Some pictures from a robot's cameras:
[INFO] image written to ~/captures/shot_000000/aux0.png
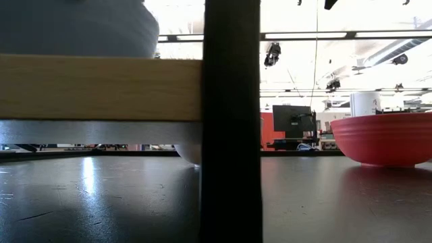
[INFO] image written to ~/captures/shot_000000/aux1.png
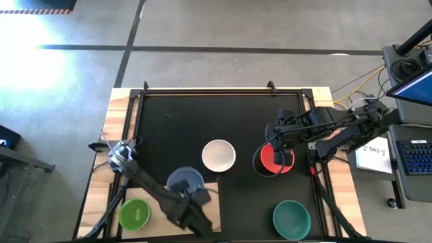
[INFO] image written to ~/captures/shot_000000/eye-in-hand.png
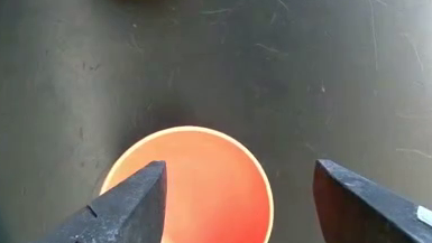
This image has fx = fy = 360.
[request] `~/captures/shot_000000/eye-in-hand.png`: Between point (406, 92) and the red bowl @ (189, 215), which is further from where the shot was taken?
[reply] Point (406, 92).
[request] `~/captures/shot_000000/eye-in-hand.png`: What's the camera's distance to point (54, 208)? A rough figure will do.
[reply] 0.35 meters.
